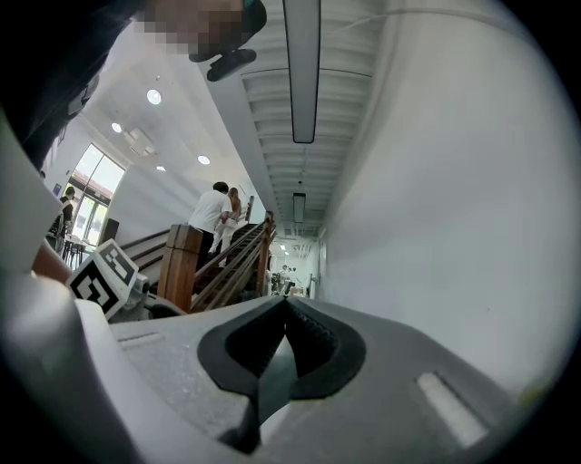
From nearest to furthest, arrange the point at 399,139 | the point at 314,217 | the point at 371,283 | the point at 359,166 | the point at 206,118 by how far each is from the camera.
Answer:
the point at 399,139, the point at 371,283, the point at 359,166, the point at 206,118, the point at 314,217

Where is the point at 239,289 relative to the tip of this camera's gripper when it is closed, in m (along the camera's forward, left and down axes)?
(1.736, 0.680, 0.818)

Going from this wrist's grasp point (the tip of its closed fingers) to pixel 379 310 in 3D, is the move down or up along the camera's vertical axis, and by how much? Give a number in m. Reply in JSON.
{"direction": "down", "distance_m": 0.481}

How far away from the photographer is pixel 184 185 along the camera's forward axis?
7.937ft

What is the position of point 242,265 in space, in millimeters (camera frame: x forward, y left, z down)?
(1905, 633, 523)

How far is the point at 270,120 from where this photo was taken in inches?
49.66

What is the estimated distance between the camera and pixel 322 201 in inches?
110.43

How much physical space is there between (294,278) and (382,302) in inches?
130.24

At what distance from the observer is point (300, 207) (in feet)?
8.16

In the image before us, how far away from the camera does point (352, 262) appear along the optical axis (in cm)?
133.2

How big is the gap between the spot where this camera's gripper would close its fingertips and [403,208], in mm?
833

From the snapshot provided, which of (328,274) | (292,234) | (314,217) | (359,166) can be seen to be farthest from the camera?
(292,234)

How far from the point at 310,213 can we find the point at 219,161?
7.889 feet

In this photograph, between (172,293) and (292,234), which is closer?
(172,293)

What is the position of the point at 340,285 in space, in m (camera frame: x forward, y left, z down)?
(1.649, -0.721, 0.723)

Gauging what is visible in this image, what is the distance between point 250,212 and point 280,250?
2.08m

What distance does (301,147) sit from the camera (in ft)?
5.18

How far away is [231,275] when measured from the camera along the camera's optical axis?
1.72 m

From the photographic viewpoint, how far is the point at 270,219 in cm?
309.0

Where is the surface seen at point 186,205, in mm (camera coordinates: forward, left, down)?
(2567, 2180, -551)

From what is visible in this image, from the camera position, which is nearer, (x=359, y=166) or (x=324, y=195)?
(x=359, y=166)

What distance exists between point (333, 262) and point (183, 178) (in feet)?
11.08

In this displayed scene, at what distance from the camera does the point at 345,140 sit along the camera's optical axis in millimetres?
1386

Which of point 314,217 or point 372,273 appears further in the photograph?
point 314,217

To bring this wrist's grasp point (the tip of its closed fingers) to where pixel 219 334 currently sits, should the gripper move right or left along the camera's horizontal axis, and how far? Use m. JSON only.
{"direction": "left", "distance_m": 0.020}

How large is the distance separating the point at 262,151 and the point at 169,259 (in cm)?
167.7

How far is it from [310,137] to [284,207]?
2.19m
